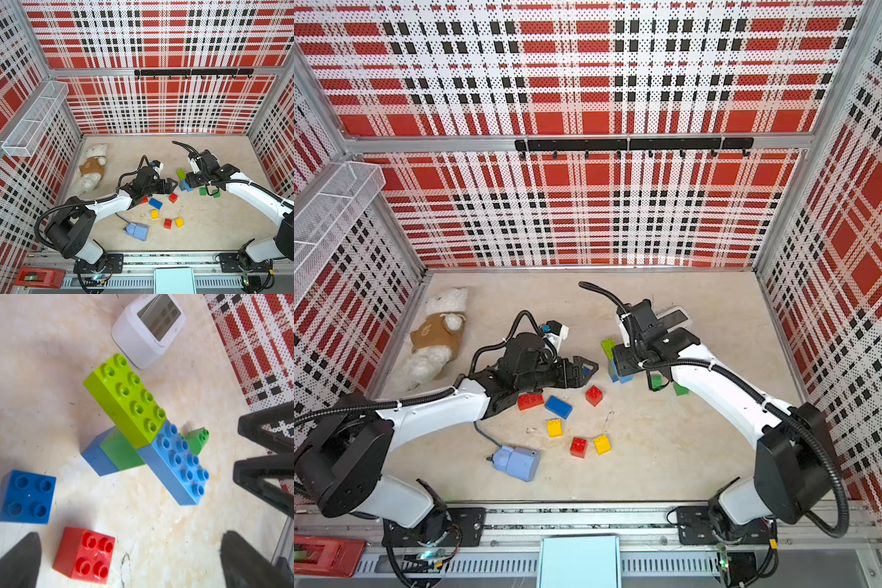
[request] Which has more distance from the camera: the red brick seen at <83, 555> or point <97, 524>?
[reply] Point <97, 524>
[request] Please compare point <213, 565> and point <76, 569> and say which is nearer to the camera.
[reply] Point <76, 569>
[request] Compared with point <107, 555>, is point <227, 308> farther from the camera? Reply YES or NO.
[reply] YES
[request] How far is the red brick seen at <83, 555> away from point <107, 555>? [metres]
[reply] Approx. 0.021 m
[request] What's the z-distance of point <118, 393> from the camera? [metres]
[reply] Approx. 0.143 m
